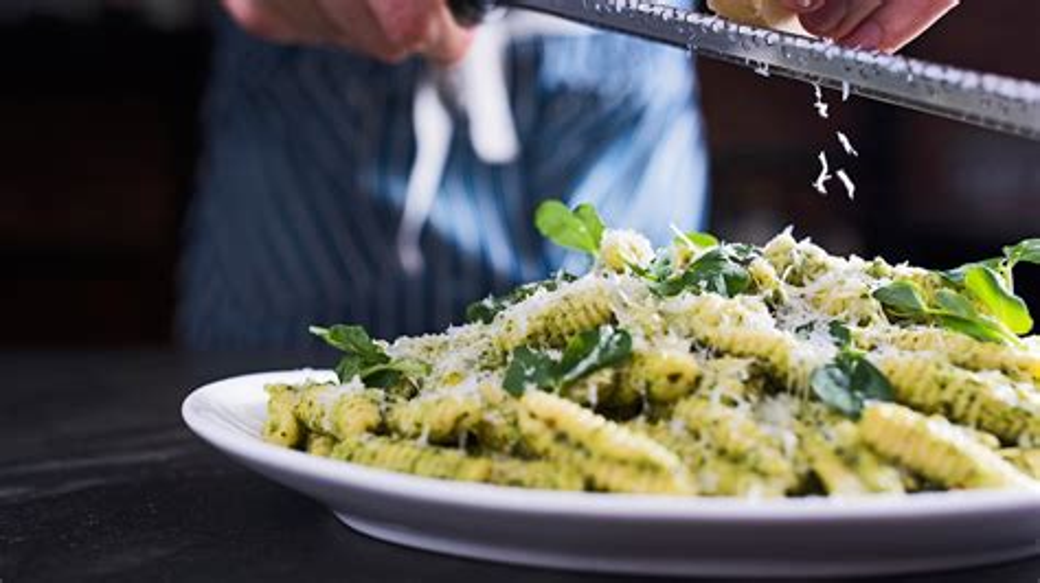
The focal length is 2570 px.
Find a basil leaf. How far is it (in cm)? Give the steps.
Pixel: (367, 358)
Edges: (312, 332), (424, 375)
Apparent size = √((424 − 312)² + (375 − 332)²) = 120 px
Actual size ≈ 4.0 cm
Distance = focal length × actual size / apparent size = 2570 × 4.0 / 120 = 85.7 cm
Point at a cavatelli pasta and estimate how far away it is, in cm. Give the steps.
Pixel: (600, 448)
Edges: (521, 413), (690, 489)
Apparent size = √((690 − 521)² + (489 − 413)²) = 185 px
Actual size ≈ 5.2 cm
Distance = focal length × actual size / apparent size = 2570 × 5.2 / 185 = 72.2 cm
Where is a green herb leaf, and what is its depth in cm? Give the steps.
Pixel: (569, 364)
Edges: (503, 382), (630, 340)
Apparent size = √((630 − 503)² + (382 − 340)²) = 134 px
Actual size ≈ 4.0 cm
Distance = focal length × actual size / apparent size = 2570 × 4.0 / 134 = 76.7 cm
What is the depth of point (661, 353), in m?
0.758
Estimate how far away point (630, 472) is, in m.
0.717
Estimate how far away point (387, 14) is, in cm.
112.8
